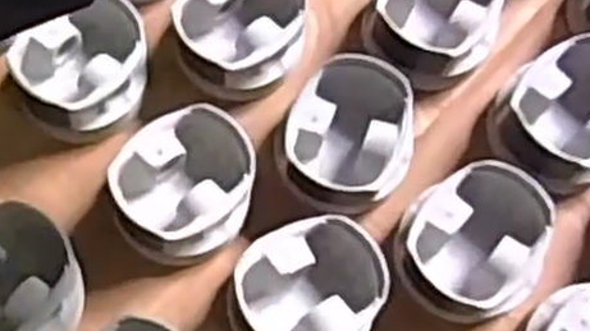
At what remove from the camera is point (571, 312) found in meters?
0.501

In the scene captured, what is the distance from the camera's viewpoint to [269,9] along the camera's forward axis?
551mm

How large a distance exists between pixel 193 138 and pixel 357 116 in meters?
0.093

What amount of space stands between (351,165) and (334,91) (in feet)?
0.138

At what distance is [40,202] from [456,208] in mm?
227

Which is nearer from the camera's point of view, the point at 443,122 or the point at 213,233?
the point at 213,233

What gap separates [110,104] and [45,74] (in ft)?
0.144

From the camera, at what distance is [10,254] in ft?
1.607

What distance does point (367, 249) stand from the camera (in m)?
0.500

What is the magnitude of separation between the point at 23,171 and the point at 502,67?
280 millimetres

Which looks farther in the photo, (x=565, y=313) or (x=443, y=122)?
(x=443, y=122)

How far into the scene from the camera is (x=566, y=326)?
496mm

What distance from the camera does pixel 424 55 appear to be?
0.539 m

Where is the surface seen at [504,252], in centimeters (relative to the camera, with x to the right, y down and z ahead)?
(10.7, 4.5, 51.1)

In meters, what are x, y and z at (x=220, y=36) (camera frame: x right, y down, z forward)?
(-0.043, -0.075, 0.560)

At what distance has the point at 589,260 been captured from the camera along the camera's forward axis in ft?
1.810

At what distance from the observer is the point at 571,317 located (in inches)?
19.64

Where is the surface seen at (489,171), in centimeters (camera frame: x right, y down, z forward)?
(10.0, 0.3, 51.6)

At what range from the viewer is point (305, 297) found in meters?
0.508

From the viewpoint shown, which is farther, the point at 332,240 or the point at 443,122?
the point at 443,122

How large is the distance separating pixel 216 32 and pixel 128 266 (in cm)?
14.6
